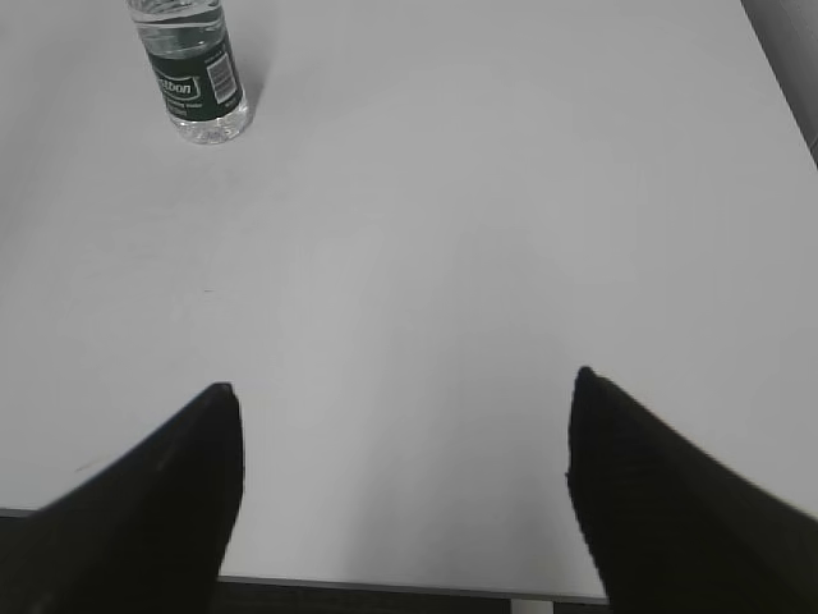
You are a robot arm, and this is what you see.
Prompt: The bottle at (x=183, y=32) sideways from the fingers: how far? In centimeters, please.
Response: 13.8 to the left

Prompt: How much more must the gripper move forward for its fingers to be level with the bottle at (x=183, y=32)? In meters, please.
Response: 0.348

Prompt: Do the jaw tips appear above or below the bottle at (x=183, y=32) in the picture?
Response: below

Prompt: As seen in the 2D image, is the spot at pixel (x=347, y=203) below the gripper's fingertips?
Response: no

